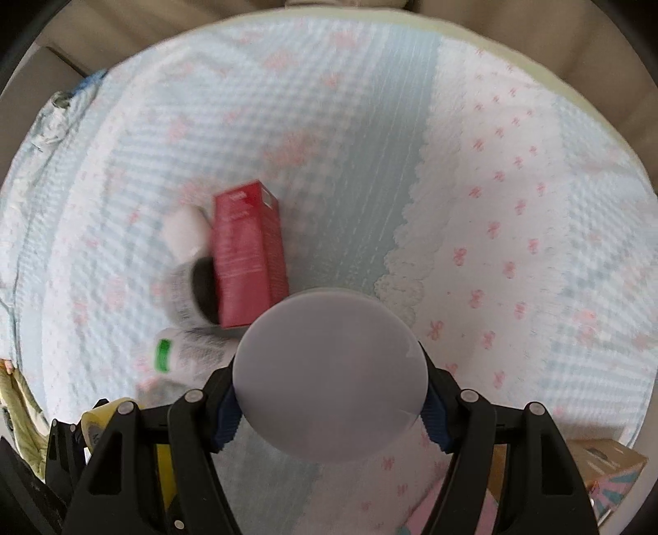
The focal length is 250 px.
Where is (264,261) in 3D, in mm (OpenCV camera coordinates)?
(-43, -12, 164)

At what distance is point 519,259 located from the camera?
16.6 centimetres

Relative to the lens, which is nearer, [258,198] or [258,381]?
[258,381]

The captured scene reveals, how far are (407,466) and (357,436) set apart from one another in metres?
0.15

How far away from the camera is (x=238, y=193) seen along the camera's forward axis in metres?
0.17

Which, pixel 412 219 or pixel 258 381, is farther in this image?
pixel 412 219

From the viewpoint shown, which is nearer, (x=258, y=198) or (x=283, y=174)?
(x=258, y=198)

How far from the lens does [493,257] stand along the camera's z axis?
17.0 cm

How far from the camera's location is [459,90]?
0.605 feet

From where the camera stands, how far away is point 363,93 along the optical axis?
197 mm

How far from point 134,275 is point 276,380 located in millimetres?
232

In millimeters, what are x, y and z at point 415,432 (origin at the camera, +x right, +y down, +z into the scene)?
(71, 123, 168)

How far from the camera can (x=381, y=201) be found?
0.19 m

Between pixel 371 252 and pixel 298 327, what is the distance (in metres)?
0.12

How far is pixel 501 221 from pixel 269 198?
19.0cm

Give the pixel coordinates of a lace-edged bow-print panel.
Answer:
(514, 247)

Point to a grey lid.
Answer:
(329,373)

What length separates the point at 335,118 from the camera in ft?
0.65

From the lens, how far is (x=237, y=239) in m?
0.16
